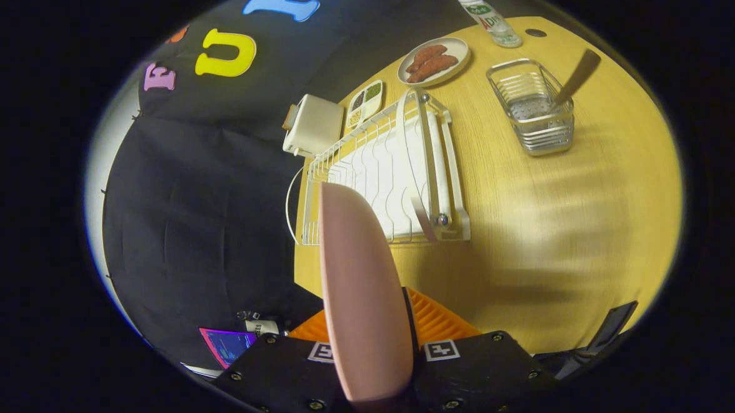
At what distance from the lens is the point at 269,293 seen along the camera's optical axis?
94.9cm

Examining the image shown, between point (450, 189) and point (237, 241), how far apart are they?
1.063 m

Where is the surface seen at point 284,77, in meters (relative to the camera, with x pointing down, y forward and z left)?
(-0.554, 0.574, 0.329)

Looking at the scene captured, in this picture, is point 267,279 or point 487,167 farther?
point 267,279

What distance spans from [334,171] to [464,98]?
0.401 metres

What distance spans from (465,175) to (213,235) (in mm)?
1131

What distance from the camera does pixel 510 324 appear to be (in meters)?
0.176

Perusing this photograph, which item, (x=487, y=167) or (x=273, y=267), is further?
(x=273, y=267)

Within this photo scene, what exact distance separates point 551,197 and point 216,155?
50.84 inches

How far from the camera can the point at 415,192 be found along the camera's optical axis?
191 millimetres

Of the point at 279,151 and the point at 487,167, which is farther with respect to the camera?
the point at 279,151

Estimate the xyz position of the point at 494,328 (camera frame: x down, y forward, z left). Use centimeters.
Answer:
(19.5, 19.3, -17.0)

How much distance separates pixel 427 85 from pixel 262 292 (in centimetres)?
123.4

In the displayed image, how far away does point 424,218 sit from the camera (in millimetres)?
194

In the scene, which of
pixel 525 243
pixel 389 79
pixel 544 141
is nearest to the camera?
pixel 544 141

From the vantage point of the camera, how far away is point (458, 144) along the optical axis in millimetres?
292

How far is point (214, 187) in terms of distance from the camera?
2.832 ft

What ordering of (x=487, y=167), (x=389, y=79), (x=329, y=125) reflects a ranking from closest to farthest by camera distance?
(x=487, y=167) → (x=389, y=79) → (x=329, y=125)

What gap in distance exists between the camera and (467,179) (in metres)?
0.273

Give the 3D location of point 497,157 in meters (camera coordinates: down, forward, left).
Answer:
(-0.080, 0.236, -0.178)

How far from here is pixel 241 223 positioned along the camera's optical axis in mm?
945

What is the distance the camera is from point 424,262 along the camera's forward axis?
0.314m

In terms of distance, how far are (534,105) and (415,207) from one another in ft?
0.749
